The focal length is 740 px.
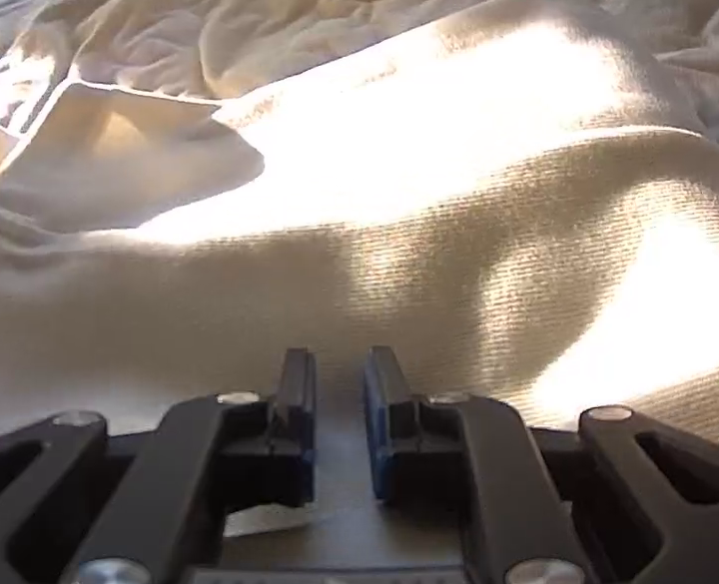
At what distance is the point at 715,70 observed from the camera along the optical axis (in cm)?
31.7

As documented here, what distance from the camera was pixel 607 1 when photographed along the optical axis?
39.0cm

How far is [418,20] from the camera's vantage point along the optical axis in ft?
1.40

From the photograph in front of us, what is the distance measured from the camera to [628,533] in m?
0.07

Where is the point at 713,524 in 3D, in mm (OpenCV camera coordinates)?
(34, 24, 64)

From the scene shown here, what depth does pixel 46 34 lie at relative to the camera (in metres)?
0.49

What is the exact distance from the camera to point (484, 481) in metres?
0.08

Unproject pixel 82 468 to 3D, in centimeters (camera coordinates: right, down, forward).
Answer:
(-3.1, 2.1, 8.0)

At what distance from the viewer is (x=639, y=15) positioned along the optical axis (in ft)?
1.22

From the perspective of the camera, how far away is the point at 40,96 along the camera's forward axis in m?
0.43

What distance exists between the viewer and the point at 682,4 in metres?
0.37
